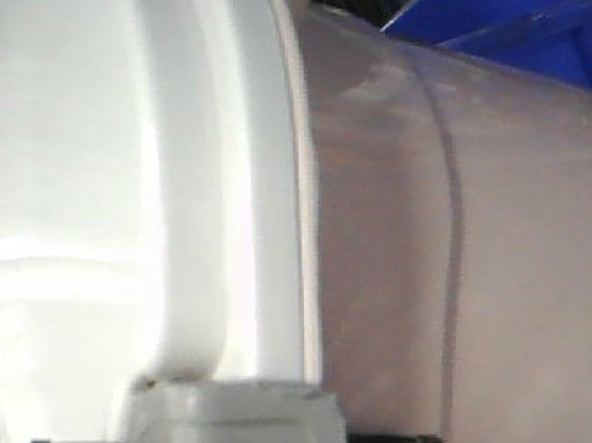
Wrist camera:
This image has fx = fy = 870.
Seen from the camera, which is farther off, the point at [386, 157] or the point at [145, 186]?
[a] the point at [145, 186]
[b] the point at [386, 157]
[b]
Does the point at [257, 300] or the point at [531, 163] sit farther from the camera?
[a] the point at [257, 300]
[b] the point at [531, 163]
[b]
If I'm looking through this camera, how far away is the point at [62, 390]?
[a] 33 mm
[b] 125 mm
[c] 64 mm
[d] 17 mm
[b]
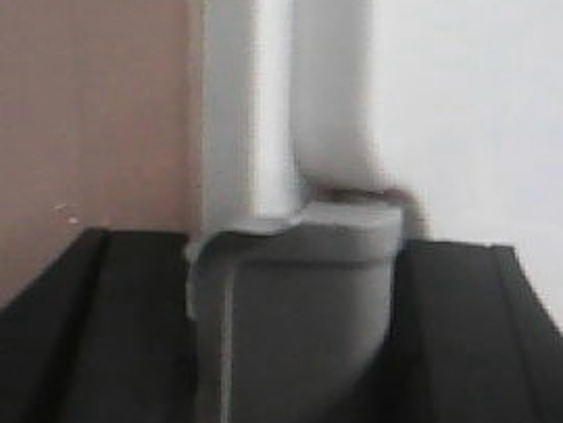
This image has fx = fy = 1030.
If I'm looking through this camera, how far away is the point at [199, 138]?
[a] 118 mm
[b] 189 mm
[a]
